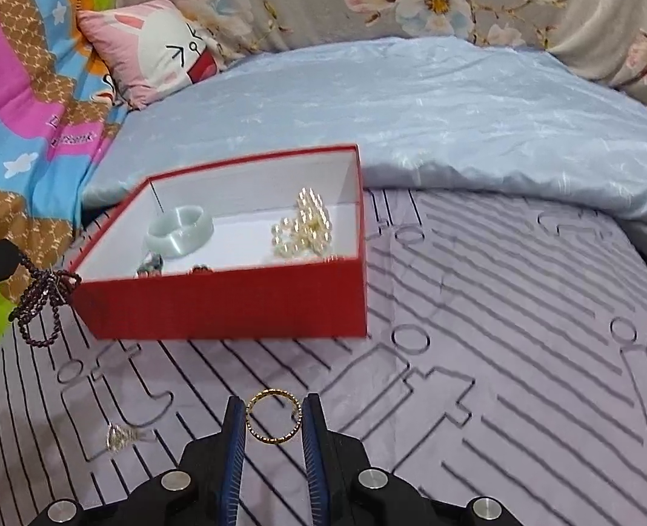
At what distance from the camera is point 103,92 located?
698mm

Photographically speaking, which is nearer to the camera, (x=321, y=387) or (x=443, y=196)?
(x=321, y=387)

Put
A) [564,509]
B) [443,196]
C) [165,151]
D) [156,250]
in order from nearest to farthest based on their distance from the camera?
[564,509] → [156,250] → [443,196] → [165,151]

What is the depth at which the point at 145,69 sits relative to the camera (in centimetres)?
80.0

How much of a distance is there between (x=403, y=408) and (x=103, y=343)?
241 millimetres

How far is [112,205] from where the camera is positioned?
18.63 inches

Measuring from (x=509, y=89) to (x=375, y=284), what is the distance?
600mm

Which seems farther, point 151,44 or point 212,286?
point 151,44

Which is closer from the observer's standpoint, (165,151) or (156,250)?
(156,250)

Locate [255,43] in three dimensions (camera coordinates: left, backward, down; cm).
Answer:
(18.4, -102.1, -69.6)

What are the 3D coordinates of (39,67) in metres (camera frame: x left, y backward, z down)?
(0.557, -0.534, -0.440)

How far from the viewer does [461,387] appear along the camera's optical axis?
209 mm

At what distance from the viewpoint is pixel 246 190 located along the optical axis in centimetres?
38.2

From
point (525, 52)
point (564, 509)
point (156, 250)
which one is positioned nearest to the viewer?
point (564, 509)

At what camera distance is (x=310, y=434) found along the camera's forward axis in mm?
96

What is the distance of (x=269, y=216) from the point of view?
0.386m

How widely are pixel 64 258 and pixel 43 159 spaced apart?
236 mm

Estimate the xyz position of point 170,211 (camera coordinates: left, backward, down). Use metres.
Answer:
(0.165, -0.387, -0.060)

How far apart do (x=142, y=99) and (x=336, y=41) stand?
580 millimetres

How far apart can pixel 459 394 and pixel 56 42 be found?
988 millimetres

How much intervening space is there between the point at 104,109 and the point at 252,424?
28.75 inches

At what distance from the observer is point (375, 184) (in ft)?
1.306

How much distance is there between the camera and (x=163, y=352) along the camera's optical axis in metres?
0.256
